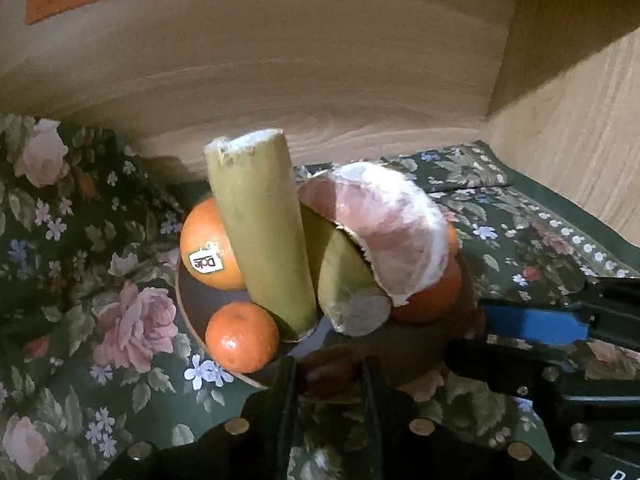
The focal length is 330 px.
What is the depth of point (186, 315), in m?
0.156
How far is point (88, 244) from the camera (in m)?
0.172
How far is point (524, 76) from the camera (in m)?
0.292
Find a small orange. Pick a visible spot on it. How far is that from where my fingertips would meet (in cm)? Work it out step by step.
Where the fingertips would meet: at (331, 371), depth ~ 13.1 cm
Small orange: at (241, 335), depth ~ 12.8 cm
Forward = object depth - fingertip depth = 12.8 - 13.1 = -0.3 cm
Right of the fingertips ~ -3.7 cm
Down from the fingertips ~ -1.5 cm
Distance = sqrt(forward**2 + right**2 + down**2) = sqrt((-0.3)**2 + (-3.7)**2 + (-1.5)**2) = 4.0 cm
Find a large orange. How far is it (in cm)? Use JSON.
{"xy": [209, 246], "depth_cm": 15.5}
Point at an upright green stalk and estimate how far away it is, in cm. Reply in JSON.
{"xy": [262, 227], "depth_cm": 11.2}
